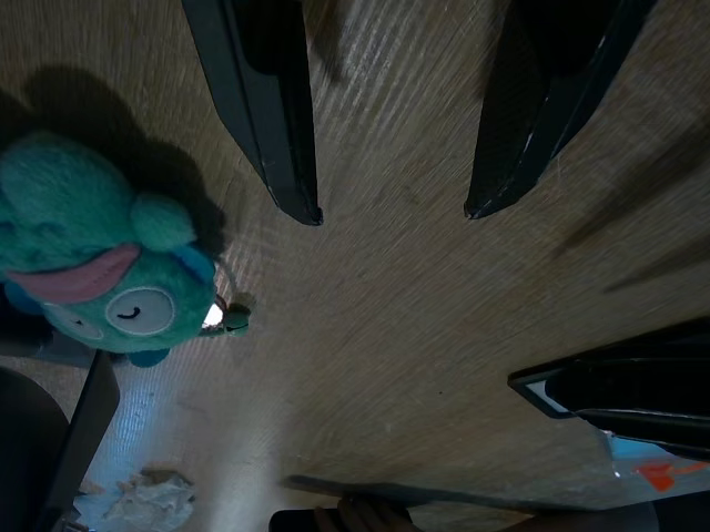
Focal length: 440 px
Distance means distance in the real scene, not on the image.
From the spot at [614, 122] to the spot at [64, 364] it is 13 inches.
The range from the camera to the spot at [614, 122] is 5 inches.
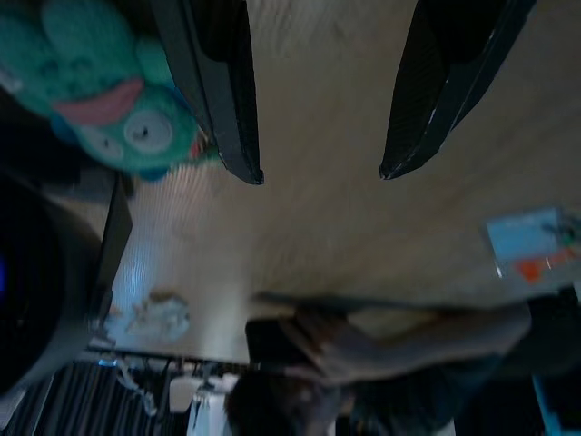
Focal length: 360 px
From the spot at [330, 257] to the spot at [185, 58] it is 14 inches.
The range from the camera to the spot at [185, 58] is 3 inches.
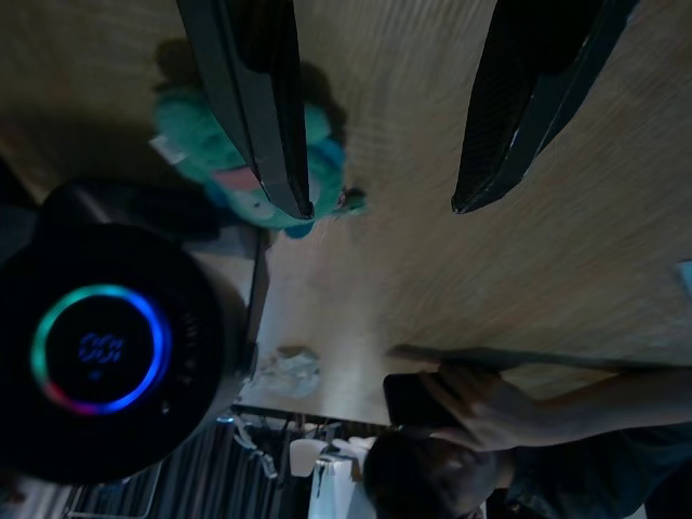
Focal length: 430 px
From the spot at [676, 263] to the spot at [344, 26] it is 12 inches.
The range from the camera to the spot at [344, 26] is 7 inches.
